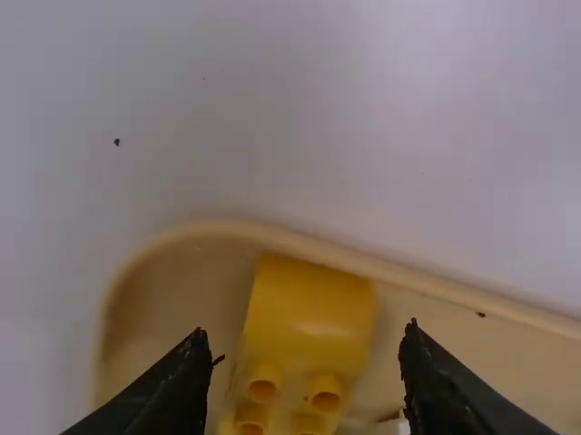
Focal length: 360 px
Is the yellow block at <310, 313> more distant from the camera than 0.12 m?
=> no
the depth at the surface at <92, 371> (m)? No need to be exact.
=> approx. 0.12 m
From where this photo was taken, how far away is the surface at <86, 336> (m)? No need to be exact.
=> approx. 0.11 m
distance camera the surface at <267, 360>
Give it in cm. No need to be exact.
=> approx. 8 cm
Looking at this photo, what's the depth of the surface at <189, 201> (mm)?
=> approx. 93 mm
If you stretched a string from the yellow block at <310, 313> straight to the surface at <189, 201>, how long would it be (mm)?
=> approx. 43 mm
